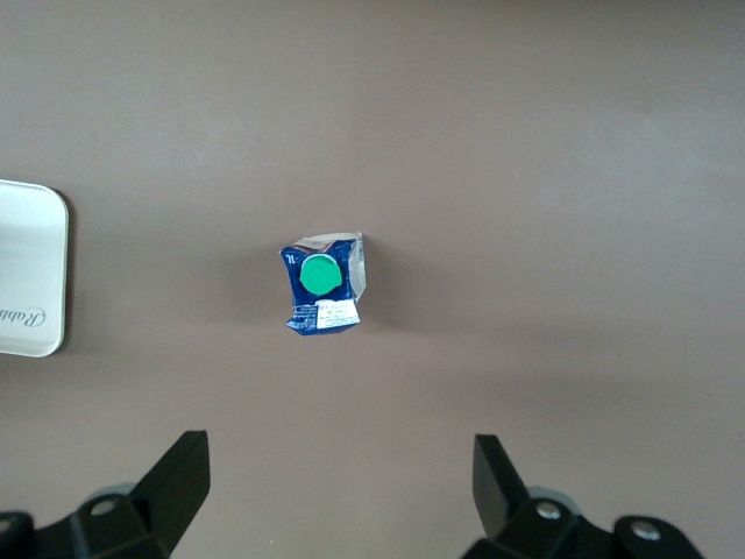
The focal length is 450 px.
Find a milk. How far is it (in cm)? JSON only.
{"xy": [323, 285], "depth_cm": 37.2}
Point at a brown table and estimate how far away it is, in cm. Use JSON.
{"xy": [559, 175], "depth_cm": 55.2}
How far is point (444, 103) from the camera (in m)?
0.54
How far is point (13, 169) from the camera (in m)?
0.55
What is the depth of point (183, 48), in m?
0.53
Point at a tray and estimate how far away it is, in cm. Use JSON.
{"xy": [29, 266], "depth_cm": 56.7}
